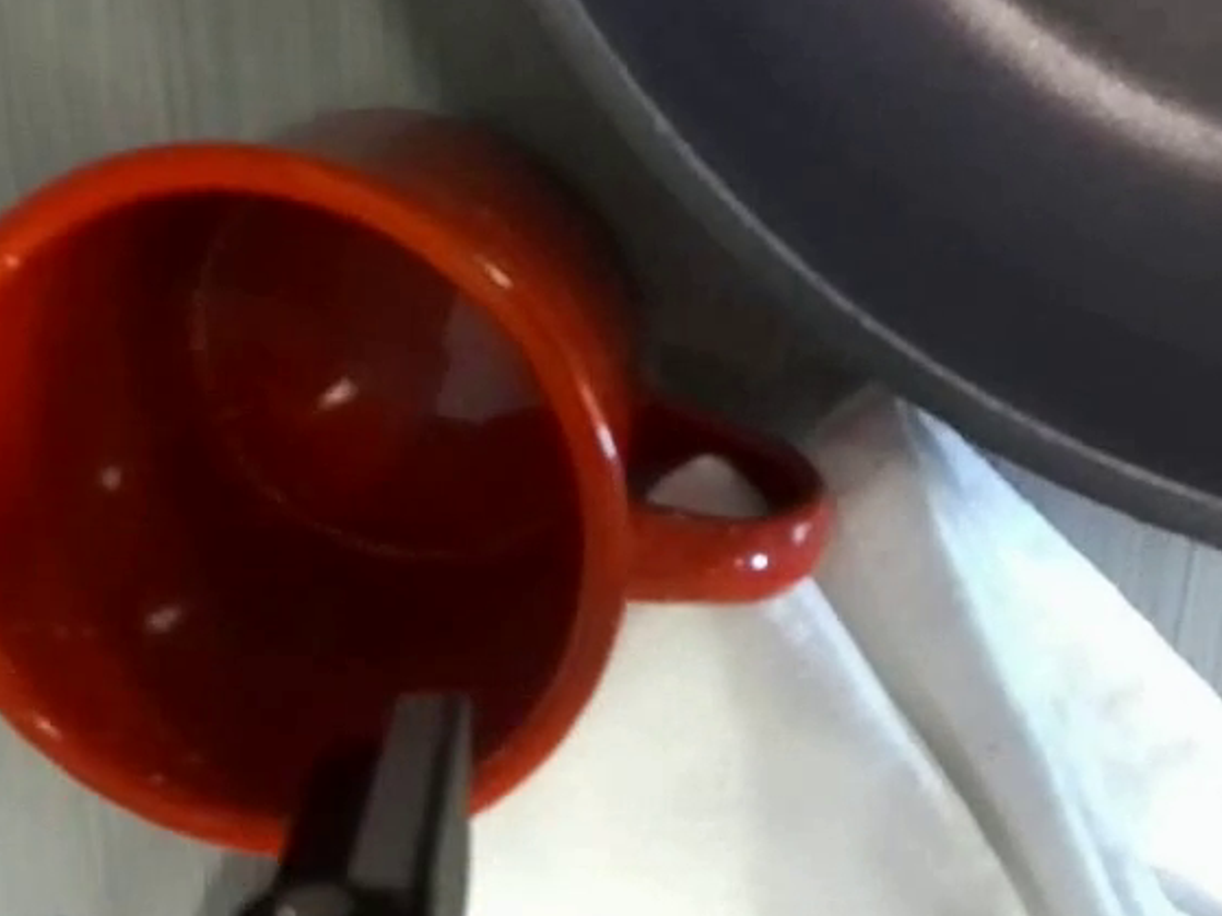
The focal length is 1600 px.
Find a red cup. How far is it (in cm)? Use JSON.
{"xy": [287, 440], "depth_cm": 27.5}
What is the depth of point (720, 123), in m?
0.197
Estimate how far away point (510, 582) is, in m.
0.259
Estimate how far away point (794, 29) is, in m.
0.214
